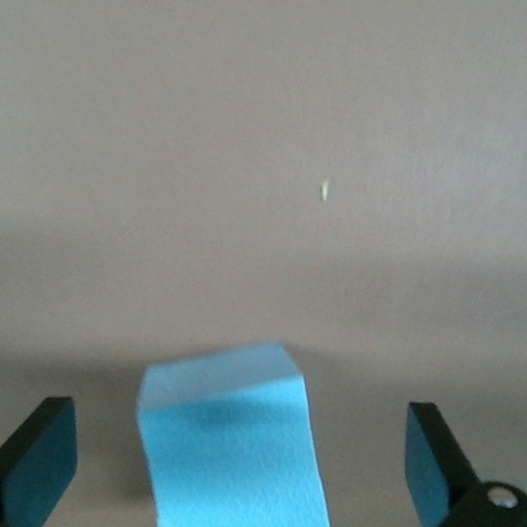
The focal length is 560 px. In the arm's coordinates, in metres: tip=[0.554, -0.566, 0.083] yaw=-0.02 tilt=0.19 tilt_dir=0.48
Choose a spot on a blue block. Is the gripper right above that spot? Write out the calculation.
Blue block: at (233, 453)
Where the gripper would land: (236, 413)
Gap right in the picture ≈ -0.001 m
Gap up in the picture ≈ -0.014 m
Picture right, in the arm's axes = (cos(yaw), sin(yaw)) = (cos(-0.02), sin(-0.02)) = (1.000, -0.020)
Picture up, in the arm's axes = (-sin(yaw), cos(yaw)) = (0.020, 1.000)
Move = gap right × picture right + gap up × picture up = -0.001 × (1.000, -0.020) + (-0.014) × (0.020, 1.000) = (-0.001, -0.014) m
Goal = tip + move = (0.554, -0.566) + (-0.001, -0.014) = (0.553, -0.580) m
Distance to move = √((-0.001)² + (-0.014)²) = 0.014 m
Lined up (within 0.02 m)? 0.014 < 0.02, so yes
